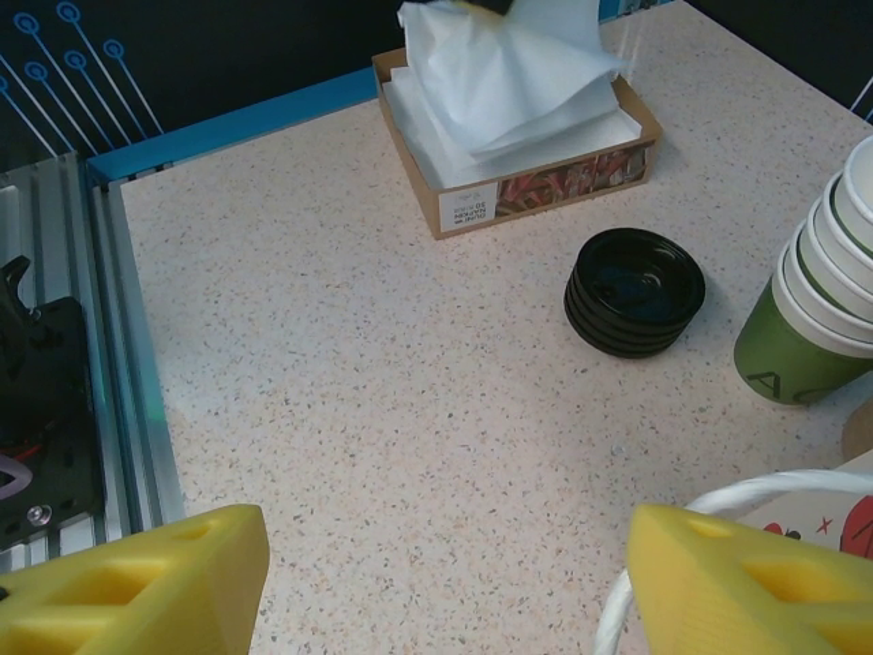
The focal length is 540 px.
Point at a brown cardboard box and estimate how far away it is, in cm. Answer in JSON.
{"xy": [459, 210], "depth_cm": 45.6}
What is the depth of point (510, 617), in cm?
31.3
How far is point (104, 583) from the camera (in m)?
0.07
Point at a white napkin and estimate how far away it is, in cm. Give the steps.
Location: (505, 82)
Endpoints: (417, 82), (620, 67)
Size in the image = √((620 - 417)² + (82 - 67)²) = 204 px
Actual size ≈ 16.5 cm
Depth = focal length × actual size / size in the image = 540 × 16.5 / 204 = 43.7 cm
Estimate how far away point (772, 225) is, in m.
0.46
